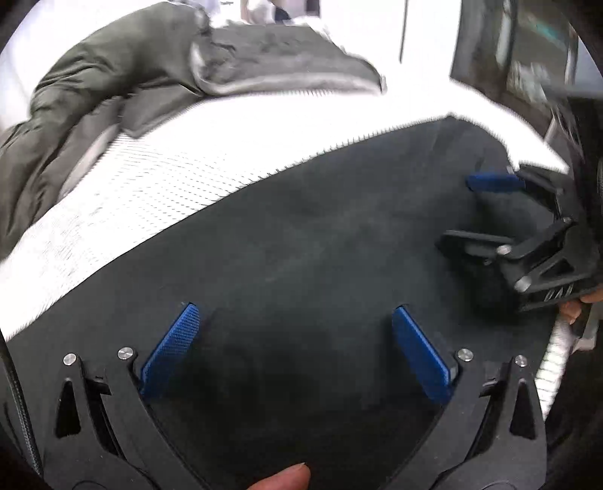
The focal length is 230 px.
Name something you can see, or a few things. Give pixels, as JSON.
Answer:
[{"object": "black pants", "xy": [320, 264]}, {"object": "white bed", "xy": [150, 181]}, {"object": "shelf", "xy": [527, 56]}]

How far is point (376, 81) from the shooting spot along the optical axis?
44.6cm

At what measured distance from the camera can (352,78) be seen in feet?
1.486

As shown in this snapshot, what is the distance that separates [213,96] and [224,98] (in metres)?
0.029

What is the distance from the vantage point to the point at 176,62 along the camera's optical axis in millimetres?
398

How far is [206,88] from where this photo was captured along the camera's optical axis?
1.451 ft

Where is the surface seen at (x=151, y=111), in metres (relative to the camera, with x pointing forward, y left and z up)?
(0.412, 0.339, 0.300)

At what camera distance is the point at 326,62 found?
492mm

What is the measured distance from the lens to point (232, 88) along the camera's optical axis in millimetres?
454

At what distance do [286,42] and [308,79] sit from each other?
1.189ft

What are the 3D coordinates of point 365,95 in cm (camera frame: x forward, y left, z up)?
(45.4, -16.2, 33.5)

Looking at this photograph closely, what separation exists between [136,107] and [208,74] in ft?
0.667

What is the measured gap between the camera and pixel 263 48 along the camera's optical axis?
1.828 ft

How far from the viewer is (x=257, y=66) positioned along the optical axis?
484 mm
